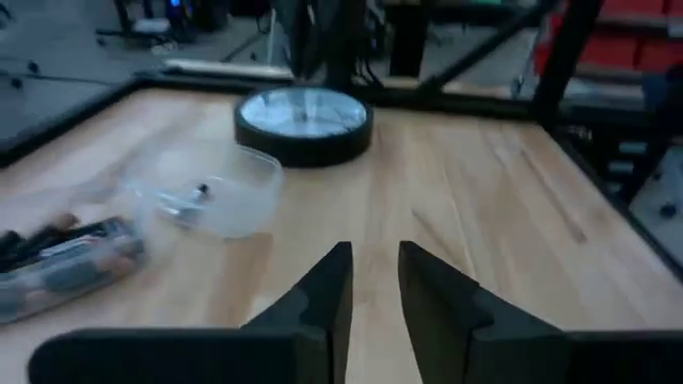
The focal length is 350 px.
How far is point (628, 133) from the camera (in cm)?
58.4
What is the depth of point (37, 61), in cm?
292.7
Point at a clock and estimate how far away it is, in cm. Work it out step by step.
Location: (304, 124)
Edges: (235, 126), (371, 126)
Size in pixels = 371 - 235 = 136 px
Physical size ≈ 18.2 cm
Distance = focal length × physical size / size in pixels = 350 × 18.2 / 136 = 46.8 cm
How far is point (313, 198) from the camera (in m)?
0.384
